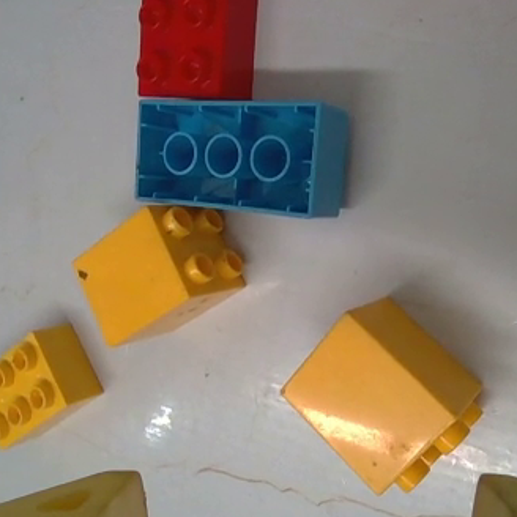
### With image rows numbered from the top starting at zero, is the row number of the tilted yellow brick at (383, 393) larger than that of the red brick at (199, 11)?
yes

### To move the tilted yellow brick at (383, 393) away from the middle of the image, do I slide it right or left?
right

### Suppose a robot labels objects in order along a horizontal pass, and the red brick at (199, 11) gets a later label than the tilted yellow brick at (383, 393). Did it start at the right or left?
right

